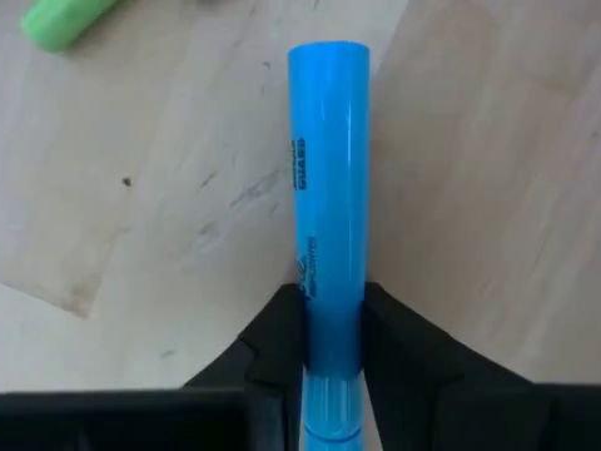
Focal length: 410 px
Depth to the green marker @ column 65, row 19, please. 3.2 inches.
how far between the surface at column 351, row 327 and the blue marker @ column 328, row 188 1.2 inches.
Could you check which is nearer to the camera, the surface at column 85, row 234 or the surface at column 571, row 400? The surface at column 571, row 400.
How far would I have to move to get from the green marker @ column 65, row 19 to the surface at column 518, row 342 in a straight line? 4.8 inches.
Q: distance between the surface at column 571, row 400 and the surface at column 298, row 262? 2.4 inches.
What's the camera depth reading for the blue marker @ column 328, row 188? 3.2 inches.
Could you check if the surface at column 518, row 342 is closer to the camera than 8.7 inches? (Y/N) Y.
